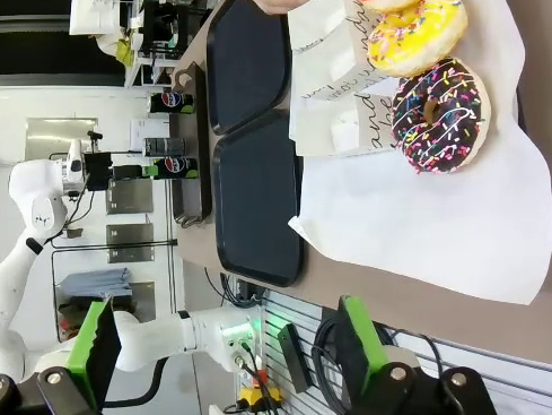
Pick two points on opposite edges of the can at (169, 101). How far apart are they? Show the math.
True size ≈ 11.0 cm
Edge pixels: (149, 101), (193, 101)
Size in pixels = 193 - 149 = 44 px
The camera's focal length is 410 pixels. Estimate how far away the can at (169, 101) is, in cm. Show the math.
Depth = focal length · true size / size in pixels = 410 · 11.0 / 44 = 102.5 cm
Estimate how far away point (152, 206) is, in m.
4.377
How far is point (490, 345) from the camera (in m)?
0.267
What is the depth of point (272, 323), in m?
0.969
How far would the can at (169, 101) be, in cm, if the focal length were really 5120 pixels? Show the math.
Depth = focal length · true size / size in pixels = 5120 · 11.0 / 44 = 1280.0 cm
